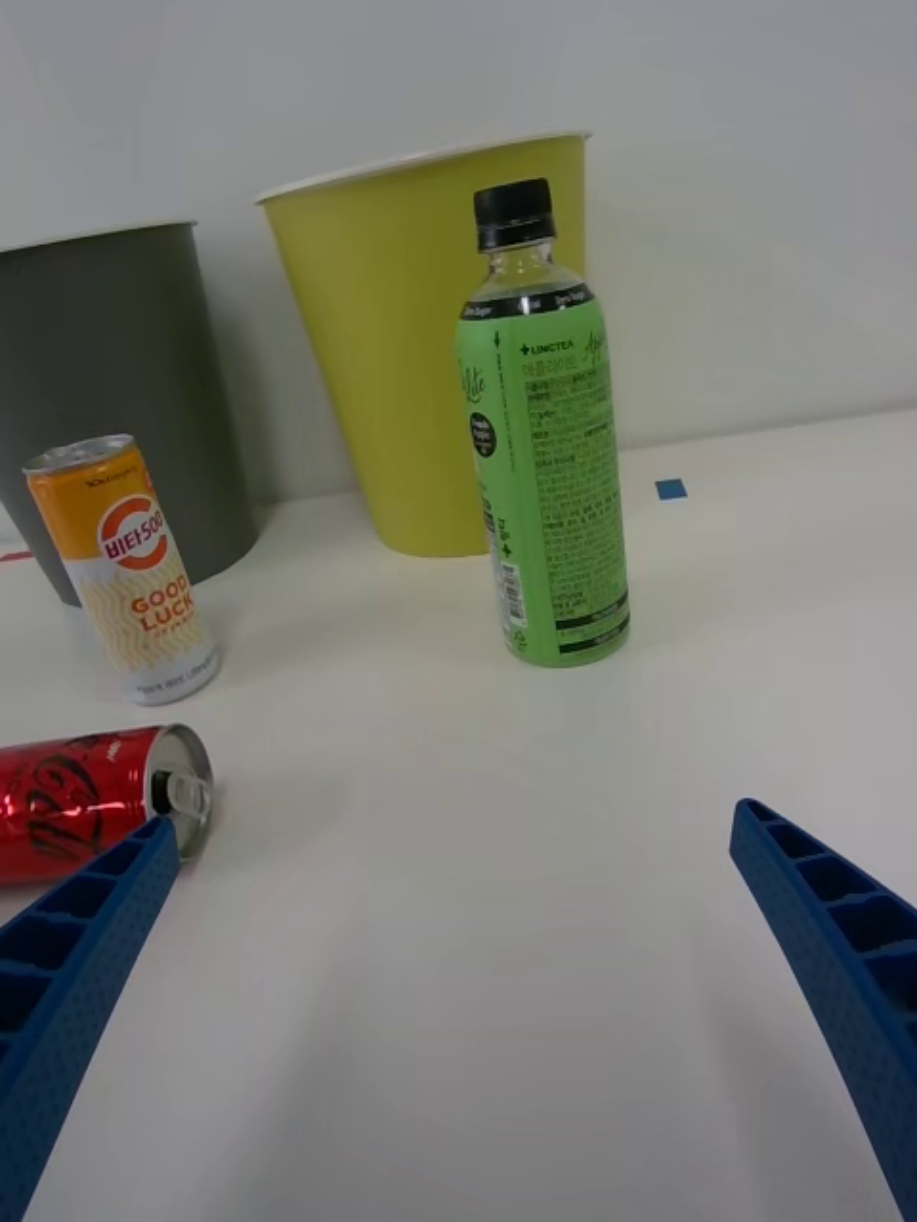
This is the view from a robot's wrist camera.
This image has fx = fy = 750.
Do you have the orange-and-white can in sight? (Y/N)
Y
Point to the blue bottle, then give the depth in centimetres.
not visible
